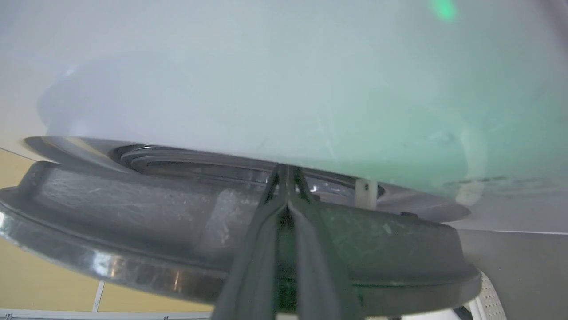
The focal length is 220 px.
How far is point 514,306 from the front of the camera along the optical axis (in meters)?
0.36

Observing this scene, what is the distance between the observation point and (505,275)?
382 millimetres

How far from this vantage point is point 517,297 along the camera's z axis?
1.186 ft

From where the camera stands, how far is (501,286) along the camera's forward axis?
381 mm

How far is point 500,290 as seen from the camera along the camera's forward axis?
38.0cm

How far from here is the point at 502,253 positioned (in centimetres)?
39.1

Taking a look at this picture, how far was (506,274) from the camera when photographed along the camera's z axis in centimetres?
38.1
